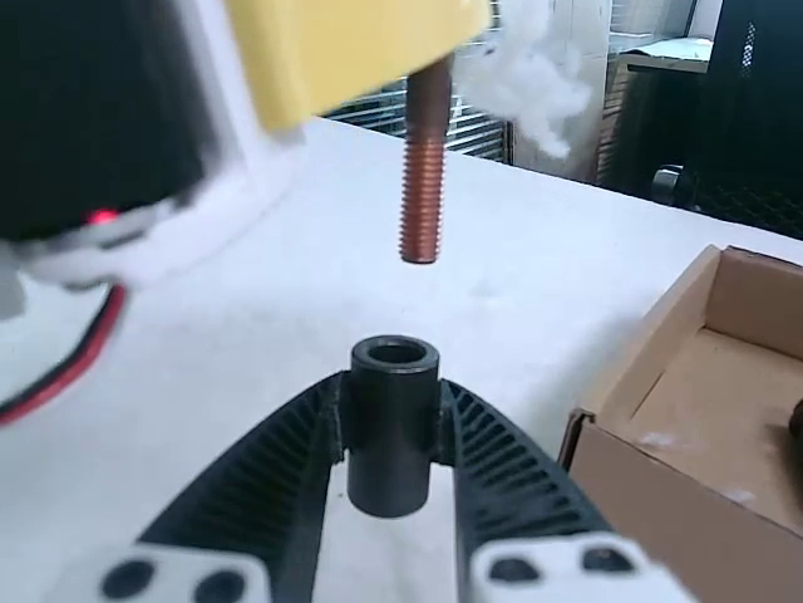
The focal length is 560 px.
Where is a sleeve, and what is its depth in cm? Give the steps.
Pixel: (392, 426)
Endpoints: (390, 336), (390, 518)
Apparent size = 518 − 336 = 182 px
True size ≈ 4.1 cm
Depth = focal length × true size ÷ apparent size = 560 × 4.1 ÷ 182 = 12.6 cm
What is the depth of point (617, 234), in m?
0.36
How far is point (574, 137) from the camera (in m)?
1.28
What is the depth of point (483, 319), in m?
0.27
